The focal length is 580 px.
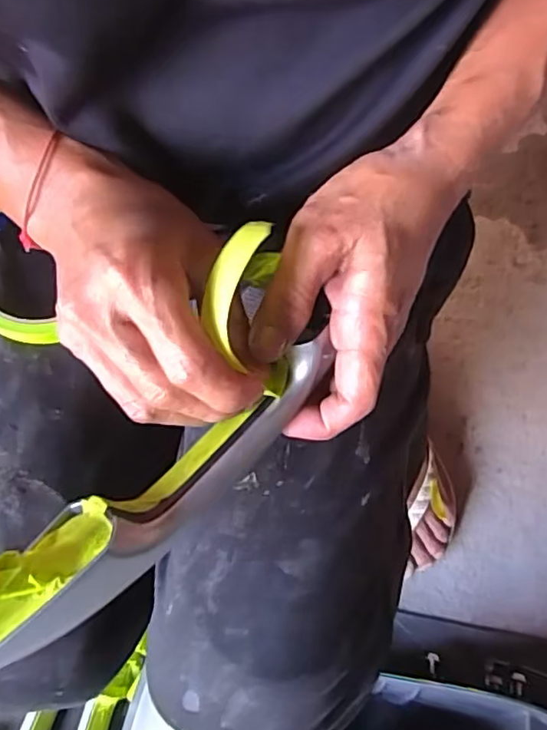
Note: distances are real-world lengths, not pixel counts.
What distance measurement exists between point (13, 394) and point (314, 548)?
18.7 cm

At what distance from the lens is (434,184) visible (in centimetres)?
26.1

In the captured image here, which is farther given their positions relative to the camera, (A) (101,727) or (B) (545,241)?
(B) (545,241)

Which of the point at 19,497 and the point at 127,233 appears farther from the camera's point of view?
the point at 19,497

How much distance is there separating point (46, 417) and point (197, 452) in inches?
4.36

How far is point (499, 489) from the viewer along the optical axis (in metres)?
0.695

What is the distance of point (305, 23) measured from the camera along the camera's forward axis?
9.91 inches

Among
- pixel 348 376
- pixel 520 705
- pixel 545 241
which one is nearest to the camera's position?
pixel 348 376

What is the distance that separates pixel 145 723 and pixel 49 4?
0.576m

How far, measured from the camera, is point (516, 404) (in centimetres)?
71.7

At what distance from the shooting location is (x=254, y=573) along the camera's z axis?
0.948ft

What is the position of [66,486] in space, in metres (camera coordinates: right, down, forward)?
(-0.115, 0.067, 0.319)

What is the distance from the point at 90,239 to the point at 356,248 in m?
0.111

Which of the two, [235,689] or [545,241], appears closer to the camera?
[235,689]

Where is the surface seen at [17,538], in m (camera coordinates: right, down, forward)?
(-0.136, 0.091, 0.305)

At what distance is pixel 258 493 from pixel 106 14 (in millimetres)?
220

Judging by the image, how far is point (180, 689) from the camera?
0.285m

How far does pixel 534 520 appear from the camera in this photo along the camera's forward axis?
68.5 cm

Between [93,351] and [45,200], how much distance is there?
82 millimetres

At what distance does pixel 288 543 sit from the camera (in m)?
0.293

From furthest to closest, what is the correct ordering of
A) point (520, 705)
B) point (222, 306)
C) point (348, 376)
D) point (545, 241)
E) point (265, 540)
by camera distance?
point (545, 241) > point (520, 705) > point (265, 540) > point (348, 376) > point (222, 306)

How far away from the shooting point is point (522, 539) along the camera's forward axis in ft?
2.233

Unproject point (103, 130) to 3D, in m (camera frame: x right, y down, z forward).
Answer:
(-0.079, -0.109, 0.266)
